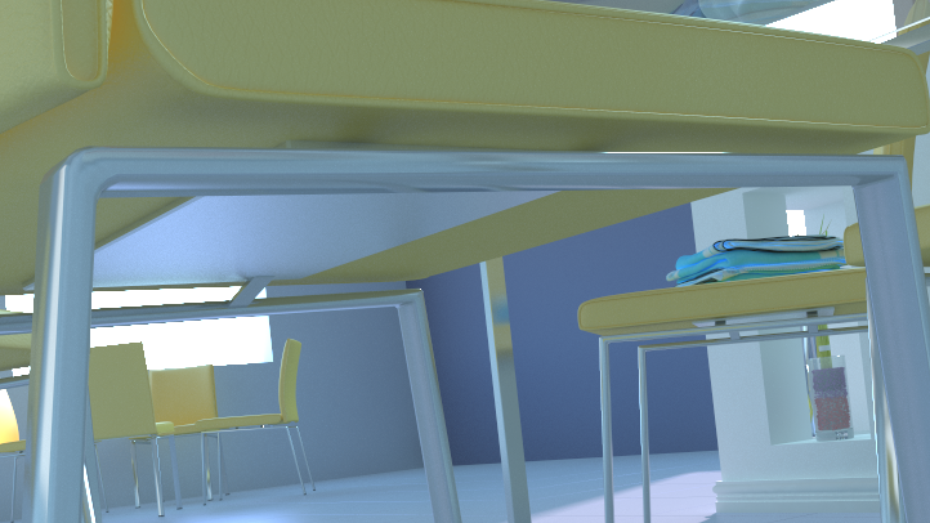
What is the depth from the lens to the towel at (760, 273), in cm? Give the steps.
Edge pixels: (679, 281), (844, 264)
Actual size across the line of sight ≈ 23.6 cm
Apparent size = √((844 - 679)² + (281 - 264)²) = 166 px
Focal length ≈ 1140 px
Depth = focal length × actual size / apparent size = 1140 × 23.6 / 166 = 162.1 cm
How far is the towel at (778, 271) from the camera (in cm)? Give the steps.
Edge pixels: (699, 277), (843, 262)
Actual size across the line of sight ≈ 20.6 cm
Apparent size = √((843 - 699)² + (277 - 262)²) = 145 px
Depth = focal length × actual size / apparent size = 1140 × 20.6 / 145 = 162.0 cm
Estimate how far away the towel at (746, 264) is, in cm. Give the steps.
Edge pixels: (669, 273), (843, 254)
Actual size across the line of sight ≈ 25.0 cm
Apparent size = √((843 - 669)² + (273 - 254)²) = 175 px
Depth = focal length × actual size / apparent size = 1140 × 25.0 / 175 = 162.9 cm
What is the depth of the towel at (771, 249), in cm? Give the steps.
Edge pixels: (680, 257), (842, 242)
Actual size across the line of sight ≈ 23.2 cm
Apparent size = √((842 - 680)² + (257 - 242)²) = 163 px
Depth = focal length × actual size / apparent size = 1140 × 23.2 / 163 = 162.3 cm
